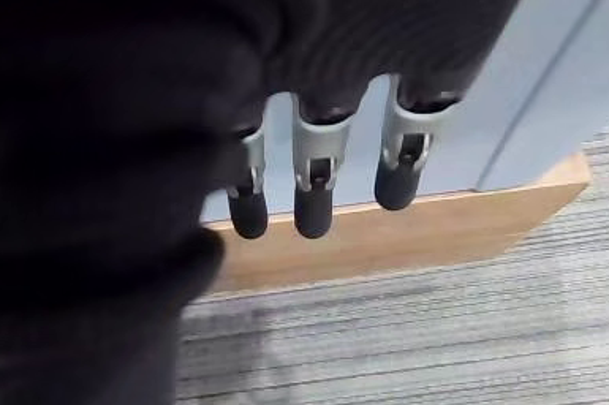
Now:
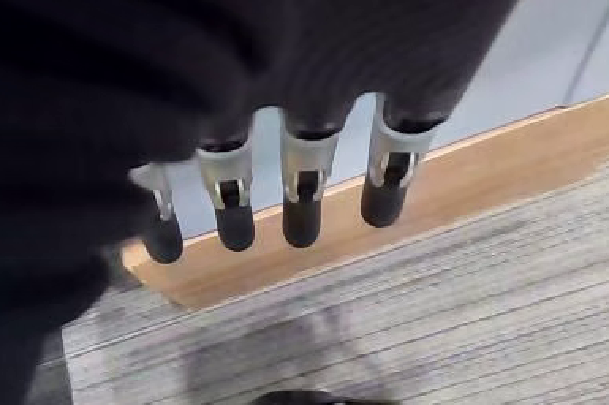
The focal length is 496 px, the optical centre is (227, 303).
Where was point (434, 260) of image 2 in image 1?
[345, 307]
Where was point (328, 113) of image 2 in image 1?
on the gripper
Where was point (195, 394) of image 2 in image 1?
hidden
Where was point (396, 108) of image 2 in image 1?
on the gripper
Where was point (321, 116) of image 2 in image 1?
on the gripper
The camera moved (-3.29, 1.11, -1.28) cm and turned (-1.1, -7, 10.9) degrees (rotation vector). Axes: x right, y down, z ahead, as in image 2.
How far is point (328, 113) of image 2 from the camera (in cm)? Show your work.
In image 1: it moves with the camera, so can't triangulate
Depth by eye ≈ 10.2 cm
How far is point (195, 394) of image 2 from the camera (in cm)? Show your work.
In image 1: hidden, so can't triangulate
Depth by eye ≈ 57.0 cm
